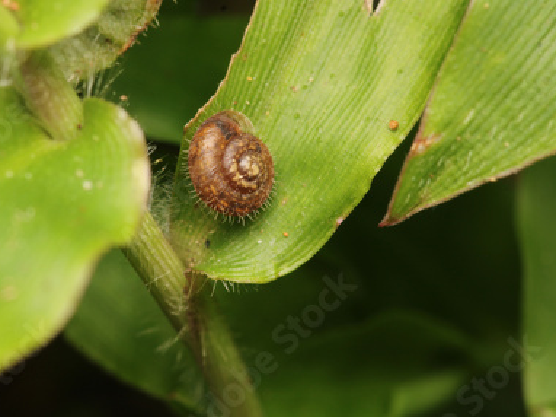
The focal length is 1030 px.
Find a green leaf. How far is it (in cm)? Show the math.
Position in the image: (133, 336)
Endpoints: (90, 283), (192, 407)
Size in pixels = sqrt((192 - 90)**2 + (407 - 283)**2) = 161 px
Actual size ~ 1.6 cm
Distance from the camera = focal length * actual size / size in pixels = 1030 * 1.6 / 161 = 10.2 cm
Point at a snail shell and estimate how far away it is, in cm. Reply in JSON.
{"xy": [230, 165], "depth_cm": 8.4}
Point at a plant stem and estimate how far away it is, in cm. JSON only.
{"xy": [51, 96], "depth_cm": 7.8}
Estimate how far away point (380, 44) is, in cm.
8.5
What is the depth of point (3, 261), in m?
0.069
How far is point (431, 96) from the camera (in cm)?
8.4
